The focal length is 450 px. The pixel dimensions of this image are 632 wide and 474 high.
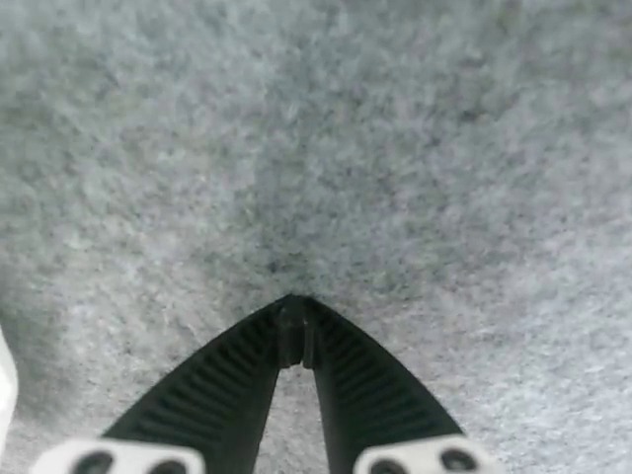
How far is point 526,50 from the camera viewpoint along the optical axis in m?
0.093

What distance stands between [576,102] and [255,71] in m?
0.071

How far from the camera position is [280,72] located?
103 mm

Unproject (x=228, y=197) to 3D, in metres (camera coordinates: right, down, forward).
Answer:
(-0.023, -0.010, 0.125)

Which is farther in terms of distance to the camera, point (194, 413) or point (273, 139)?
point (273, 139)

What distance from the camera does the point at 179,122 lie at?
0.114 m

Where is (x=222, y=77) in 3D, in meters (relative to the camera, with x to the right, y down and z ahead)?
(-0.021, -0.037, 0.106)

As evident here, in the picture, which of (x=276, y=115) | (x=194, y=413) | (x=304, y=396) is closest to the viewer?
(x=194, y=413)

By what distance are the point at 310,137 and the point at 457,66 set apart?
0.037 m

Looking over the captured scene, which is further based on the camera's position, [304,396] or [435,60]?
[304,396]

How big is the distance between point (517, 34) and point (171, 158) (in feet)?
0.285

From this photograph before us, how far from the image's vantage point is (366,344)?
10.9 centimetres

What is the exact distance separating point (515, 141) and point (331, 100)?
0.144 ft

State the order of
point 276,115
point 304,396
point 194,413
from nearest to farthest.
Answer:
1. point 194,413
2. point 276,115
3. point 304,396

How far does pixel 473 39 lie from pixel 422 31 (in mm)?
11

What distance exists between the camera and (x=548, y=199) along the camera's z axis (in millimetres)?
111

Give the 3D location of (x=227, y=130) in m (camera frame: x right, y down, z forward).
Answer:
(-0.021, -0.026, 0.113)

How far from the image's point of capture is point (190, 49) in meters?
0.103

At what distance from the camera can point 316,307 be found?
0.135m

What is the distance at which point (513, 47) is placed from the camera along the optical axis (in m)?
0.093

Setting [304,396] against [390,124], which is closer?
[390,124]

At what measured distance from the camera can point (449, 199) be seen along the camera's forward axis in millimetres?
115
